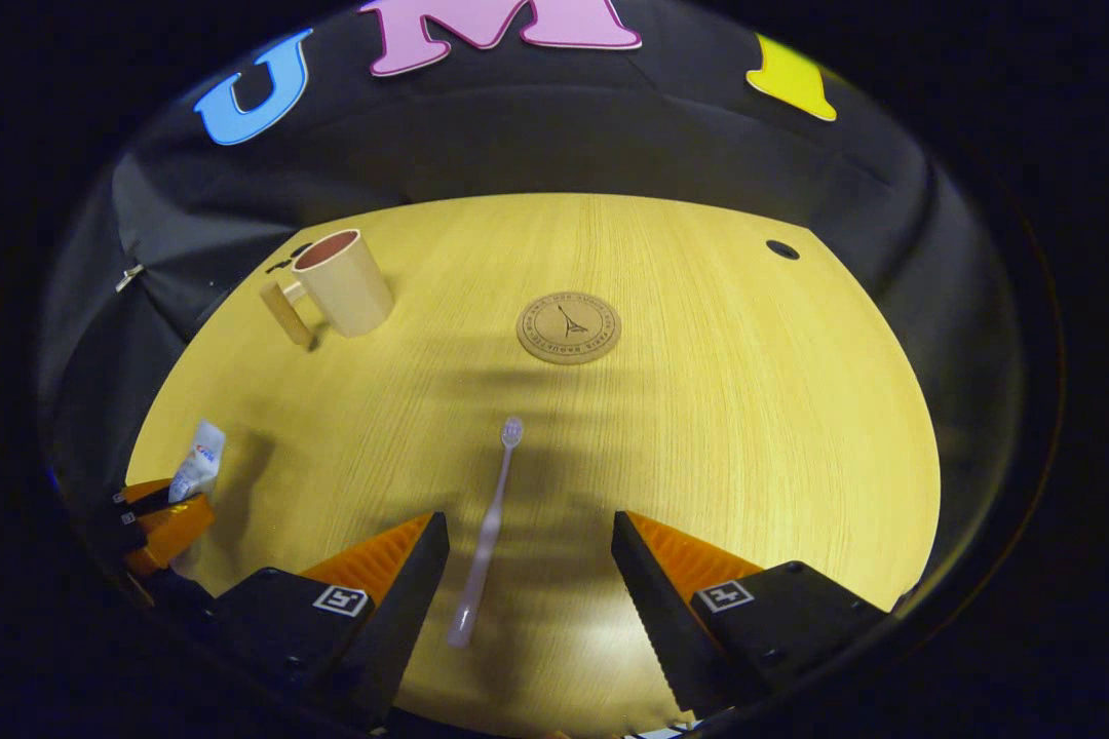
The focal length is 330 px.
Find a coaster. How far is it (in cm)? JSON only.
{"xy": [570, 319], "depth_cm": 29.4}
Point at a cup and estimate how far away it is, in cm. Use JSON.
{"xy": [337, 273], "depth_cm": 25.7}
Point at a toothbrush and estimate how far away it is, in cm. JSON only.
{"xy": [510, 434], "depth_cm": 23.7}
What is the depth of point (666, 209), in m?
0.408
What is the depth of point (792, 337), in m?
0.245
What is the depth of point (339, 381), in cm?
29.2
